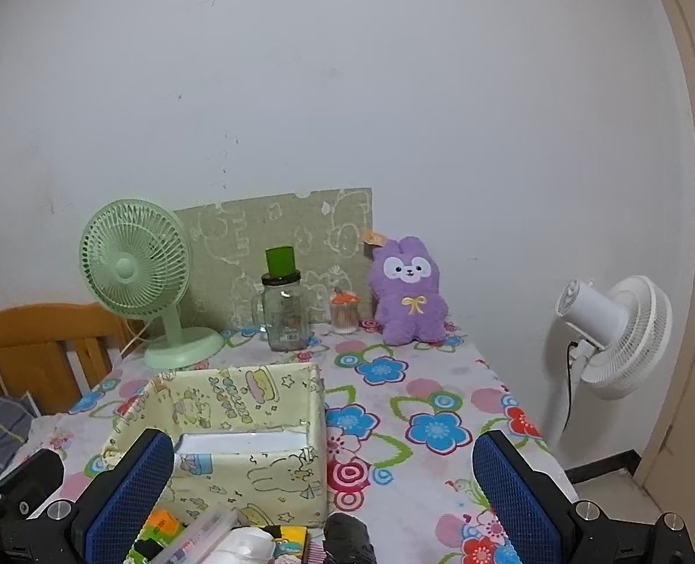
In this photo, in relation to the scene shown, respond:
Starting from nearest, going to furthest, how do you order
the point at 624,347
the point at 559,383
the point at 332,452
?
the point at 332,452
the point at 624,347
the point at 559,383

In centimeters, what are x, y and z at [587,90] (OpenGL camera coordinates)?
(61.5, 51.5, -67.5)

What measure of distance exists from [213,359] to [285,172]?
1.322 ft

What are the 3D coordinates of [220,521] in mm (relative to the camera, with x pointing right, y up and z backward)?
(-99, -186, -223)

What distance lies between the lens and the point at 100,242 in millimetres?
503

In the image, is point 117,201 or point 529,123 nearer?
point 117,201

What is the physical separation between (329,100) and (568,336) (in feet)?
2.691

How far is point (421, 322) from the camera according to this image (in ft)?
2.100

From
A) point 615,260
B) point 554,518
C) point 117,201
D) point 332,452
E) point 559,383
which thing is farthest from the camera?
point 559,383

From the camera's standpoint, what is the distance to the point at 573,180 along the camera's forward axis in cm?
73.5

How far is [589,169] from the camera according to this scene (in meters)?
0.728

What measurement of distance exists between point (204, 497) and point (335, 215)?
1.965ft

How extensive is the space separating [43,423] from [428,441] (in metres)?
0.832

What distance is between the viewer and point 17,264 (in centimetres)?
70.8

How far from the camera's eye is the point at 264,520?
0.257 metres

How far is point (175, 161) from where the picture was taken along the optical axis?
0.694 meters

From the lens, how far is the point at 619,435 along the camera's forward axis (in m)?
0.947

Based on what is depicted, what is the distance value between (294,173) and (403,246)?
267 mm

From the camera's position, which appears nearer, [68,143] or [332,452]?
[332,452]

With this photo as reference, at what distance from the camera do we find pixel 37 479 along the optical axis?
8.5 centimetres

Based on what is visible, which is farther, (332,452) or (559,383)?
(559,383)

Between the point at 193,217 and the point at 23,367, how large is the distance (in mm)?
765

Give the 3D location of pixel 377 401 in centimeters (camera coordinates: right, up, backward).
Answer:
(4.3, -16.3, -47.2)
